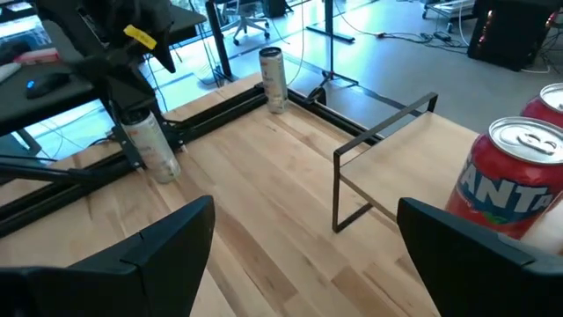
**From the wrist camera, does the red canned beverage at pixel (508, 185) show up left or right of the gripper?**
right

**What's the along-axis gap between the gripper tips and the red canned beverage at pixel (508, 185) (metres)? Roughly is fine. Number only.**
0.09

